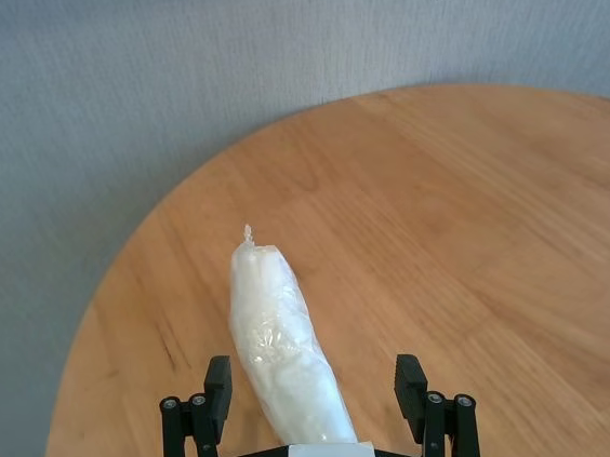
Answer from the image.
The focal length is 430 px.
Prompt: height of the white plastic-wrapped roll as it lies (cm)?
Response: ~4.9 centimetres

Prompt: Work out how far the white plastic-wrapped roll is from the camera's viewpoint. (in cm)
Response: ~20.8 centimetres

